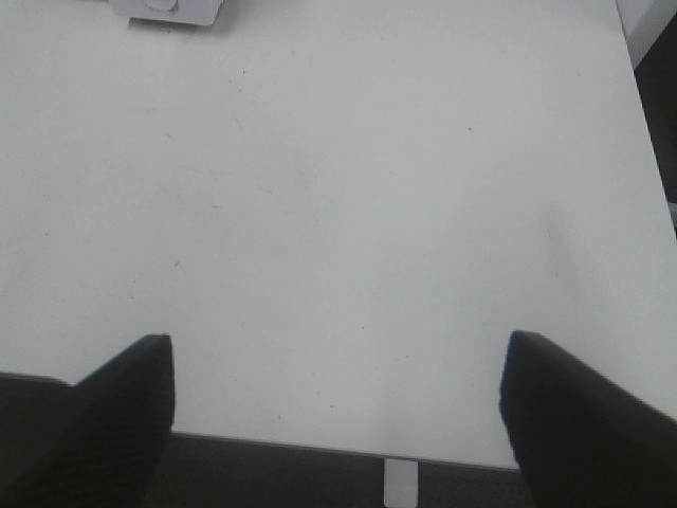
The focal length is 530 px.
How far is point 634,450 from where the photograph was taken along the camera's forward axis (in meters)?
0.074

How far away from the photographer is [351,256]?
1.306 ft

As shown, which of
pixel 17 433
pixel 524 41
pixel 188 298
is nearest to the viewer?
pixel 17 433

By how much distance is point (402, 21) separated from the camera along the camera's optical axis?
1.733ft

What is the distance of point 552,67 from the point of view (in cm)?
50.9

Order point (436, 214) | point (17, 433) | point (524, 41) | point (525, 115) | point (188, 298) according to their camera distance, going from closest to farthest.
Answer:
1. point (17, 433)
2. point (188, 298)
3. point (436, 214)
4. point (525, 115)
5. point (524, 41)

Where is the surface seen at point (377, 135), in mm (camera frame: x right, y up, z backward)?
(33, 84, -456)

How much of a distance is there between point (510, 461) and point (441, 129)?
26.8cm

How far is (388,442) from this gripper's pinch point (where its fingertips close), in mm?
240

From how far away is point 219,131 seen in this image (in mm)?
449

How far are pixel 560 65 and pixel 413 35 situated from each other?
0.470 feet

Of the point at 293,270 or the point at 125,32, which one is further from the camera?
the point at 125,32

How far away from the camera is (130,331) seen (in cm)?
36.5

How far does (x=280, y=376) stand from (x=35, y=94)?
1.074 feet

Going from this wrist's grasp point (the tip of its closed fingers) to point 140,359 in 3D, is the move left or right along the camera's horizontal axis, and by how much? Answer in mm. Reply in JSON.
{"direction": "left", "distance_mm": 38}

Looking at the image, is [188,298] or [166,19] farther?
[166,19]

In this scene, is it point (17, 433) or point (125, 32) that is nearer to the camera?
point (17, 433)

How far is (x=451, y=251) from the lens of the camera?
0.405m

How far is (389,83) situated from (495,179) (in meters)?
0.133

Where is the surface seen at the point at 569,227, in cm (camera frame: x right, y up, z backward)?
(18.3, 0.5, -42.2)

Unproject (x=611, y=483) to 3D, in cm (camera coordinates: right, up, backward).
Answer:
(4.1, -3.7, -8.0)

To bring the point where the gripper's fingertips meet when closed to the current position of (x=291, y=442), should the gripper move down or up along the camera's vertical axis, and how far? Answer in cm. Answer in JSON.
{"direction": "down", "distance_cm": 10.0}

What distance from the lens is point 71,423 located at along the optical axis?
0.079 meters

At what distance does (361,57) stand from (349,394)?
312mm

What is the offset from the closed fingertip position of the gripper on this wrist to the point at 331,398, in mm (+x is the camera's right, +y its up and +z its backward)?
(-5, -77, -226)

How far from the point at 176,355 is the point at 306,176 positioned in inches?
6.70

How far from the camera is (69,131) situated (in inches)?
17.44
